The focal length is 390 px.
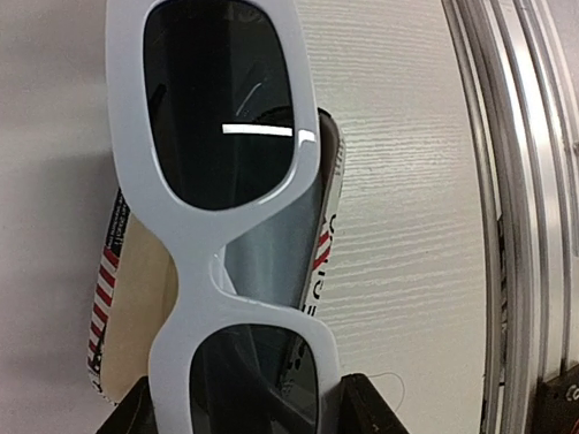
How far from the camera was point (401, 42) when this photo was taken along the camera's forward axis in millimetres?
239

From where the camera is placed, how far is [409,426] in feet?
0.759

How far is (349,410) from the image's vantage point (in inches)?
3.39

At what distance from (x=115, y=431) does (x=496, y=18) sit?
333 mm

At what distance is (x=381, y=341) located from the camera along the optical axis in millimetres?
228

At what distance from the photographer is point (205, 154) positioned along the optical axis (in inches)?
3.17

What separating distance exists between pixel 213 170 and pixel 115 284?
0.283ft

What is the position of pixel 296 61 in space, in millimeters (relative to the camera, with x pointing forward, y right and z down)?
(84, 2, -35)

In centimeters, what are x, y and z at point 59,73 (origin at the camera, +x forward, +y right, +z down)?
(18.7, -13.1, -8.2)

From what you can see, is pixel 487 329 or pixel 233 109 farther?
pixel 487 329

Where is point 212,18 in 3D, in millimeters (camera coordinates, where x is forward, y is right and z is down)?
(81, -17, -45)

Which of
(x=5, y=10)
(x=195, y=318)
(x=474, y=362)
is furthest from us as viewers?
(x=474, y=362)

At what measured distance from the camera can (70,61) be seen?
0.189 m

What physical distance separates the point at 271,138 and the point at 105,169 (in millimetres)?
145

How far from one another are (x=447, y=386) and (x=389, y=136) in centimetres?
17.1

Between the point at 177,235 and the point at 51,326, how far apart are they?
6.36 inches

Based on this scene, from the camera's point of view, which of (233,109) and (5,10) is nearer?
(233,109)

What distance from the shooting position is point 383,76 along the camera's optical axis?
0.234 m

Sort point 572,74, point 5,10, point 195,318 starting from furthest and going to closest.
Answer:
point 572,74 → point 5,10 → point 195,318

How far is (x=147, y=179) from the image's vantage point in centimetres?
7.5

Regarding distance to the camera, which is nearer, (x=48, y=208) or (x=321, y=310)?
(x=48, y=208)

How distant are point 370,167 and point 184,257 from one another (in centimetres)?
17.1

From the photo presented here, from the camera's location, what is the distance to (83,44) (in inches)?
7.52
